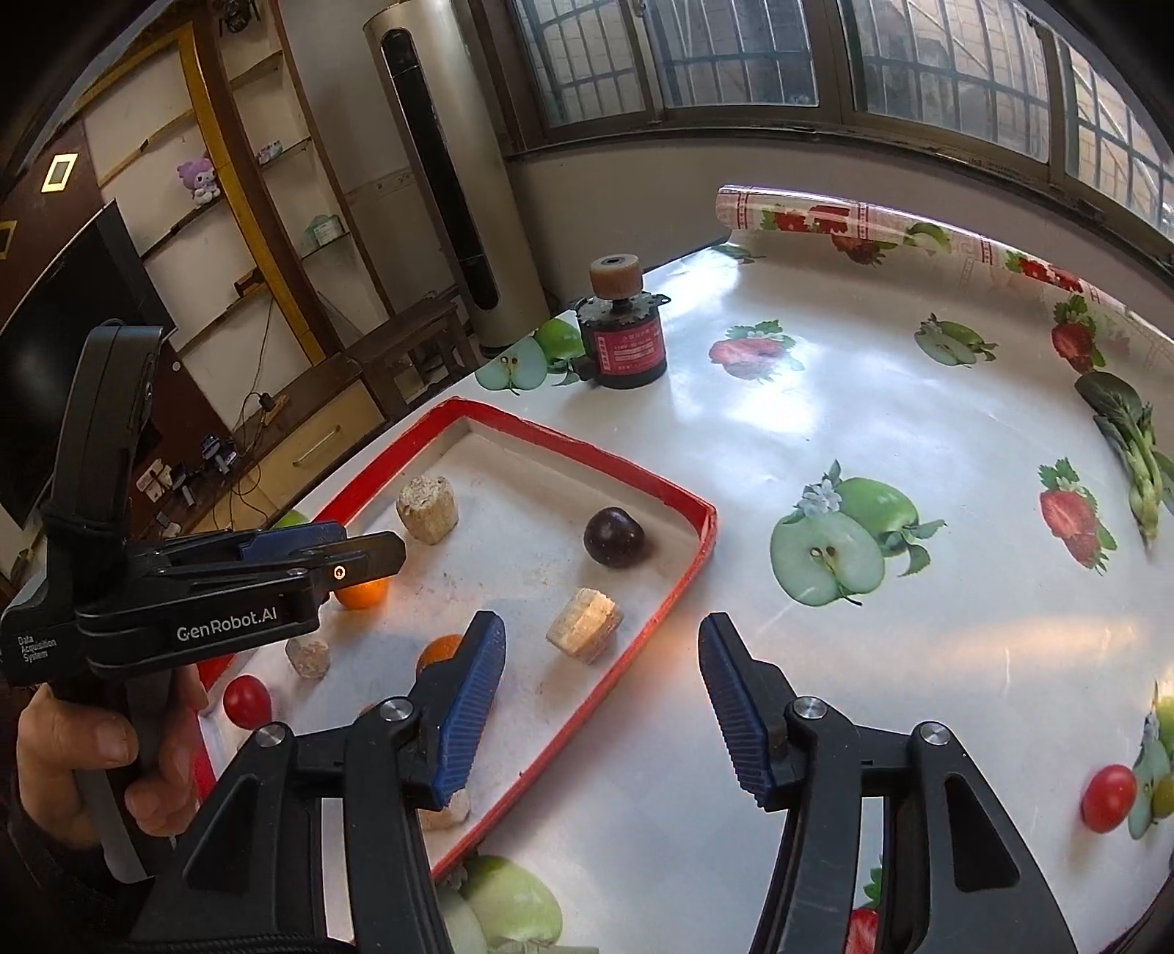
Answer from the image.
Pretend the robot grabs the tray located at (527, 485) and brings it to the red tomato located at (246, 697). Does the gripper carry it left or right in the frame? Left.
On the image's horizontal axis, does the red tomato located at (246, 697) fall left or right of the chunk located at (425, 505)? Left.
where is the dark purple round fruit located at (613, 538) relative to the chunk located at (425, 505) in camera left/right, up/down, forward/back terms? Right by 4.0 in, then down by 0.6 in, then back by 1.1 in.
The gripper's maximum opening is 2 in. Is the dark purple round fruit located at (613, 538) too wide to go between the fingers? No.
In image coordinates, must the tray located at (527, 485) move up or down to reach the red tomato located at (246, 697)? Down.
